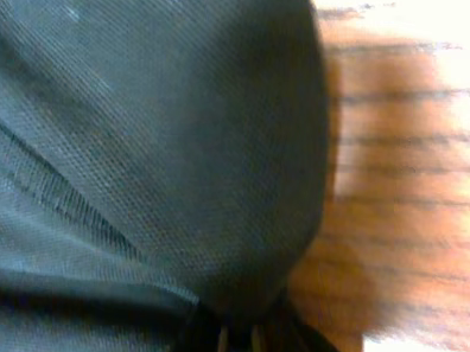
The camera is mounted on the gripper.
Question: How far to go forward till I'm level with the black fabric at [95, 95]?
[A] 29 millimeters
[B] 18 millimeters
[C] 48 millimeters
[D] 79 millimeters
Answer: B

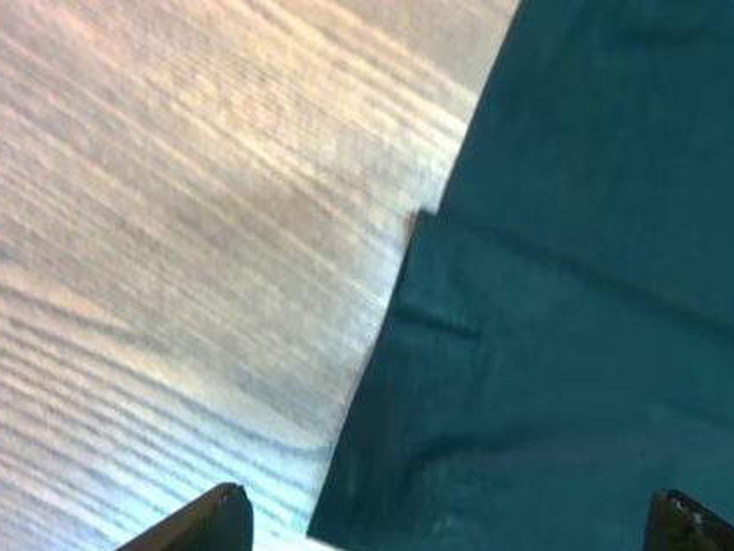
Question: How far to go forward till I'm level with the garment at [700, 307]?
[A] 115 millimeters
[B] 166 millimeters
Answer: B

